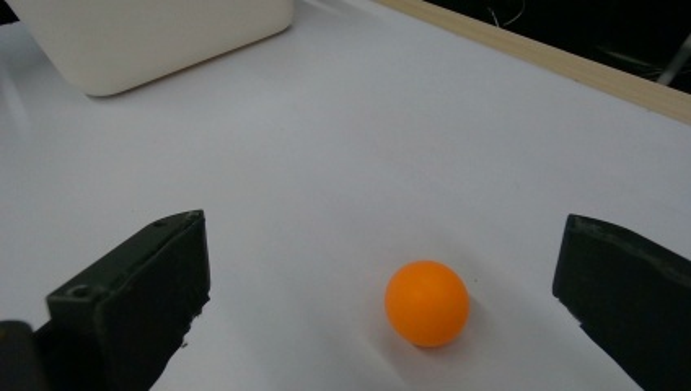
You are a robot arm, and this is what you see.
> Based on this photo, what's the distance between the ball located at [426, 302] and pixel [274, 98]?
239 mm
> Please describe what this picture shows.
The picture shows an orange ball on a white surface between two dark gripper fingers, with part of a pale container at the upper left and a light wooden edge at the upper right.
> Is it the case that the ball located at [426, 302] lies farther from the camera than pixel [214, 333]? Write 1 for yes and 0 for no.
0
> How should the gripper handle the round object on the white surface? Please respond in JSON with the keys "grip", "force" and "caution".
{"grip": "Close both fingers evenly on opposite sides of the object", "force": "gentle", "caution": "It may roll away if it is nudged before being grasped"}
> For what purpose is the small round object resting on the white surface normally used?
It appears to be a ball, which is normally used for play or sport.
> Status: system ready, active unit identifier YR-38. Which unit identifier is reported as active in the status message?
The active unit identifier is YR-38.
